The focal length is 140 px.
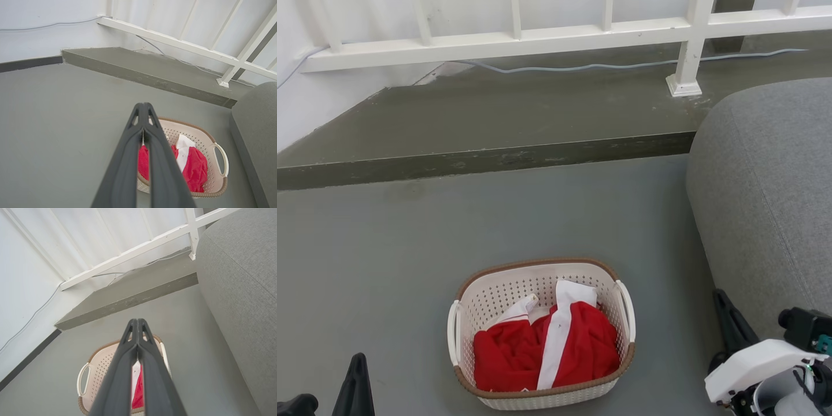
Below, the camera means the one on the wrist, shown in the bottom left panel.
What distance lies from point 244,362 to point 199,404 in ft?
0.64

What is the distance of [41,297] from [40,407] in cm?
60.5

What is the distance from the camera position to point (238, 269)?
264mm

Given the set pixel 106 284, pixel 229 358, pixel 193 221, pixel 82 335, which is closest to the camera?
pixel 229 358

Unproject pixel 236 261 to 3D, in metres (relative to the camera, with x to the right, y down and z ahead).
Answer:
(0.189, -0.096, 0.273)

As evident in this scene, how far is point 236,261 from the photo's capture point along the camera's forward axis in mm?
274

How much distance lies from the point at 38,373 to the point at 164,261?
40.35 inches

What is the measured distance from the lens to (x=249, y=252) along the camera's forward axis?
257mm

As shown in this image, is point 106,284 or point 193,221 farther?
point 106,284

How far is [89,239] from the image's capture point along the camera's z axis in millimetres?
920

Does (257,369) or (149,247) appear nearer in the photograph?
(257,369)

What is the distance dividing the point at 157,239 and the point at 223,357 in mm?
602

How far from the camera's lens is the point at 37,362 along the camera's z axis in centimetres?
86.6

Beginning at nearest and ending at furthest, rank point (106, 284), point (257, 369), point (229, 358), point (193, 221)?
point (257, 369) < point (229, 358) < point (193, 221) < point (106, 284)

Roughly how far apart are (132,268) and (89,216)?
42.8cm

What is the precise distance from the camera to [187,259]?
814mm

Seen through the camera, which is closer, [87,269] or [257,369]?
[257,369]

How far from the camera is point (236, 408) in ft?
1.15

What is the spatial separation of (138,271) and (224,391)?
31.61 inches

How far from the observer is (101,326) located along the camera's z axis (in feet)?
2.75

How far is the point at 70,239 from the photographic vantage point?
735 millimetres

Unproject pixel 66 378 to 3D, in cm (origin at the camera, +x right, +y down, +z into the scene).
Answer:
(-35.0, 32.5, 67.1)

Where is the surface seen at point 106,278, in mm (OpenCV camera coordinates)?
(-247, -261, 1095)
